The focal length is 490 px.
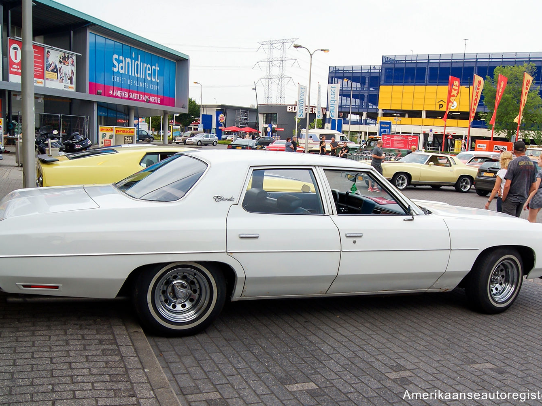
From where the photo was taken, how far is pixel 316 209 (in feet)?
14.5

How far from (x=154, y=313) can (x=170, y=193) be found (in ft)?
3.23

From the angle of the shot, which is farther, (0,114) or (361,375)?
(0,114)

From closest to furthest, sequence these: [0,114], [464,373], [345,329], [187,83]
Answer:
[464,373]
[345,329]
[0,114]
[187,83]

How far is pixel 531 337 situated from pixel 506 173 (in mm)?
3864

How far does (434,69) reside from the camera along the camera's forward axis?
74.7m

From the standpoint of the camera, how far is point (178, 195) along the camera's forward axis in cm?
406

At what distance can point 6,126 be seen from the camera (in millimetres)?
30719

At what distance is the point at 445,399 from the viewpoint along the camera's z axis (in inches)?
131

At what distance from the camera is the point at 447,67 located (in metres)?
73.6

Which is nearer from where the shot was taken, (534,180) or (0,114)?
(534,180)

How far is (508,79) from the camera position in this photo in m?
52.4

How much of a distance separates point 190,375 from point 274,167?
191 cm

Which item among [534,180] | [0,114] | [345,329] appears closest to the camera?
[345,329]

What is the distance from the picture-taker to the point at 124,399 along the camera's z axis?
289 cm

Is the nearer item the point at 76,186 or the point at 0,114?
the point at 76,186

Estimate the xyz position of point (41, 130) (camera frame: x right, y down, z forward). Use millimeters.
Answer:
(-11583, -3687, 24782)

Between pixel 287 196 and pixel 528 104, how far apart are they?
178 ft

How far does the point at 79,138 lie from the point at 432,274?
12939mm

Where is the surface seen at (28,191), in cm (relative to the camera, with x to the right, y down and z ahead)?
(-238, -11, 481)

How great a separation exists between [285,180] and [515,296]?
9.18 feet

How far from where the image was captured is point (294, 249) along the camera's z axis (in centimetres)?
414

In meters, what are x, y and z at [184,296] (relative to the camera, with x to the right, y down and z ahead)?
(-0.70, 0.75, 3.97)
